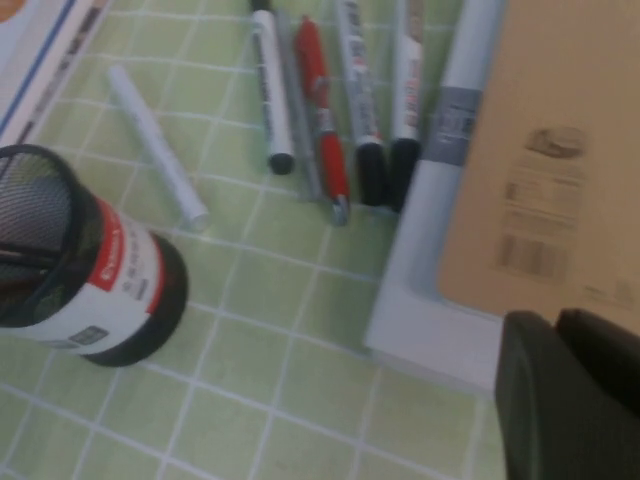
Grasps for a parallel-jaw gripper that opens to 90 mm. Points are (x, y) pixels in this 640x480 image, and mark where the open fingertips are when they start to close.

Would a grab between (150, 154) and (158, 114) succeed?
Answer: No

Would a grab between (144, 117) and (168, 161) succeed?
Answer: No

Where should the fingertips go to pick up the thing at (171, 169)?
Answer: [[136, 158], [180, 127]]

